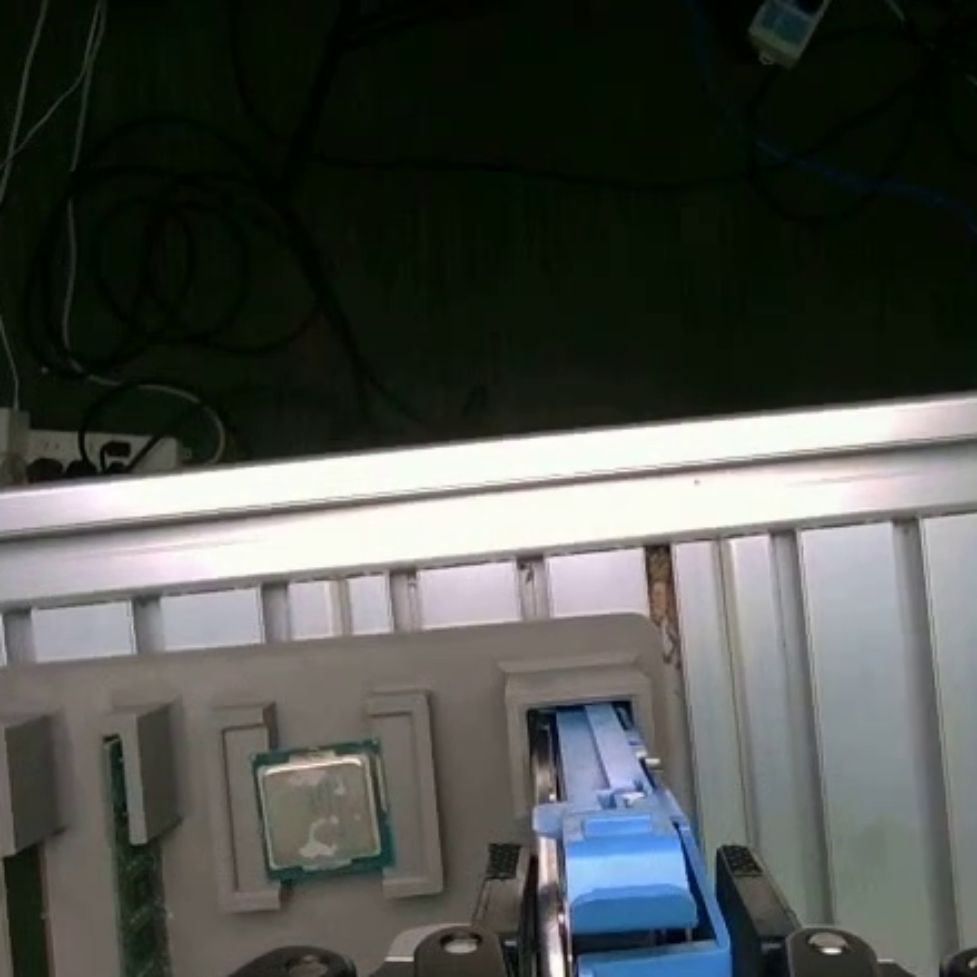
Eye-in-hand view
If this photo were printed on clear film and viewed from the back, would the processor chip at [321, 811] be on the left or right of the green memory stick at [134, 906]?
left

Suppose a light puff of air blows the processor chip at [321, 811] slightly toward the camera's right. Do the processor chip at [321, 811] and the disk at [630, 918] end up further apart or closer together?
closer together

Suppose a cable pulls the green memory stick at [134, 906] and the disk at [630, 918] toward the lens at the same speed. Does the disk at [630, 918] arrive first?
yes

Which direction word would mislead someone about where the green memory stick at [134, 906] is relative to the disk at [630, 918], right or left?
right

